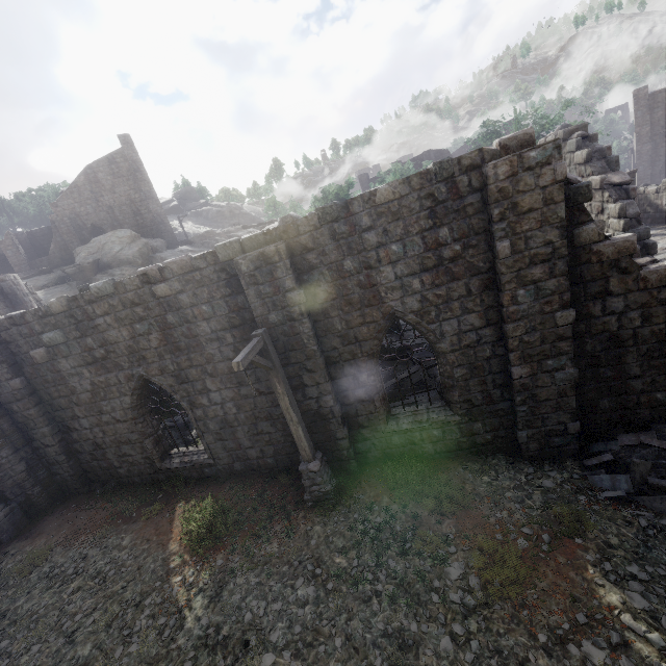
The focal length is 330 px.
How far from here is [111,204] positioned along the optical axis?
124ft

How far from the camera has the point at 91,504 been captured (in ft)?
35.9

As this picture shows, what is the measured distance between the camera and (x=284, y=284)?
771cm

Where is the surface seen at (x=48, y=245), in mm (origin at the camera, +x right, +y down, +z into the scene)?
(-33894, -10472, 39656)

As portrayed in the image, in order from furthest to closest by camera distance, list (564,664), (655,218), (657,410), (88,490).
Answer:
(655,218) > (88,490) > (657,410) > (564,664)

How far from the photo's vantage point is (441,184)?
674 cm

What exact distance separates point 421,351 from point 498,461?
20.8 ft

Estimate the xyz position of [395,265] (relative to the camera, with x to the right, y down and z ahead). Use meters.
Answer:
(1.41, -1.51, 7.48)

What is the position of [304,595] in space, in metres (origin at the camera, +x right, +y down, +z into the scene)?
(-0.56, 5.18, 6.57)

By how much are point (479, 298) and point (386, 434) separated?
172 inches

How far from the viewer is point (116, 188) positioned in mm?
37781

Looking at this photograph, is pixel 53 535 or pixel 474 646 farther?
pixel 53 535

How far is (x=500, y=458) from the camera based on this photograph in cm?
869

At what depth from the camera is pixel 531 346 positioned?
7367mm

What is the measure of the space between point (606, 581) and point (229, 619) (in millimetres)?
6837

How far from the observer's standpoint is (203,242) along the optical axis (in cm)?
3925

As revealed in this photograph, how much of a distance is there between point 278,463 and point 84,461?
7.05m

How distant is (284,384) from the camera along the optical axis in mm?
7754

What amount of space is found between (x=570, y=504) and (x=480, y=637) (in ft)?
11.3

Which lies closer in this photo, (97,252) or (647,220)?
(647,220)

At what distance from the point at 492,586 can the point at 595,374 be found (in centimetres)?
515

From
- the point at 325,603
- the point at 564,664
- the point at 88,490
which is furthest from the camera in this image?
the point at 88,490

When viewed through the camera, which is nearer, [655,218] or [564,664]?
[564,664]
